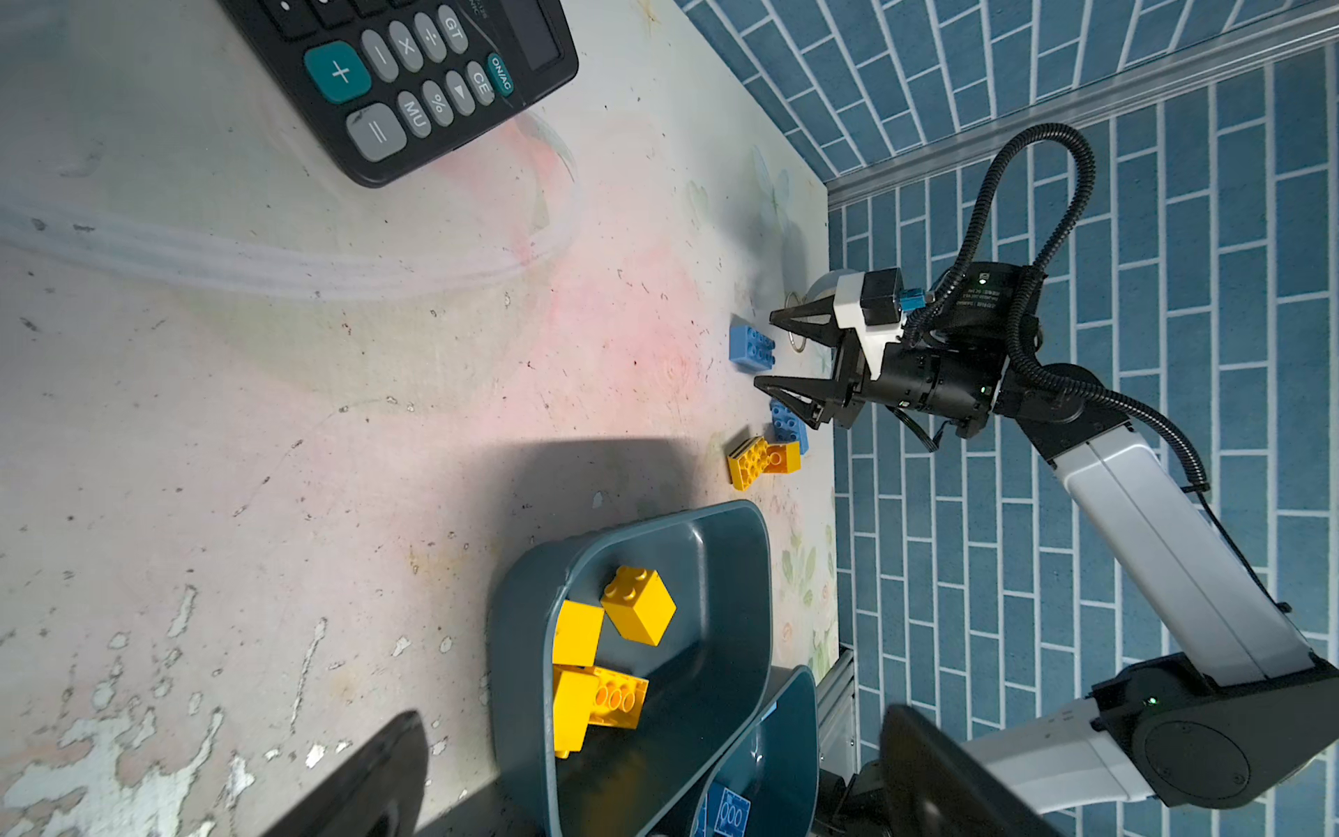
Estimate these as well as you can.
Prompt: If the photo were a map with north at the top, would the yellow lego at (639, 605) be north of the blue lego at (750, 344)?
Response: no

Prompt: Dragging both straight at the camera, does the blue lego at (750, 344) reach it after the yellow lego at (639, 605)?
Response: yes

Prompt: In a depth map where nearer surfaces are rendered brighter, which of the yellow lego at (639, 605) or the blue lego at (750, 344) would appear darker?
Response: the blue lego

